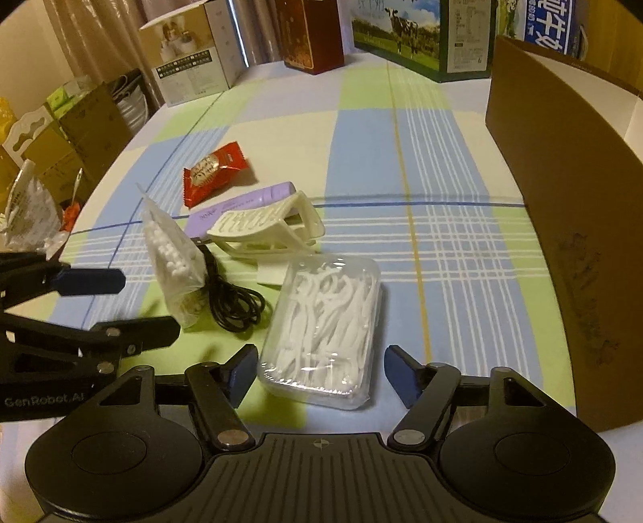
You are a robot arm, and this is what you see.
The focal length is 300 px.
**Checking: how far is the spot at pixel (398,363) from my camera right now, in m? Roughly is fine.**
approximately 0.11 meters

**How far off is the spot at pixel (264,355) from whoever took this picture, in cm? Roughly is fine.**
approximately 16 centimeters

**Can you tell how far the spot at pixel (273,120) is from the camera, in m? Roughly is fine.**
approximately 0.33 meters

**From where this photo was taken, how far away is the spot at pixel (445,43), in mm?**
approximately 299 millimeters

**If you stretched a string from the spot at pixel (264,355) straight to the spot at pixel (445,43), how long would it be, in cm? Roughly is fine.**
approximately 45 centimeters

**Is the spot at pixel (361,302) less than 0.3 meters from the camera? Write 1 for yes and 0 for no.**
1

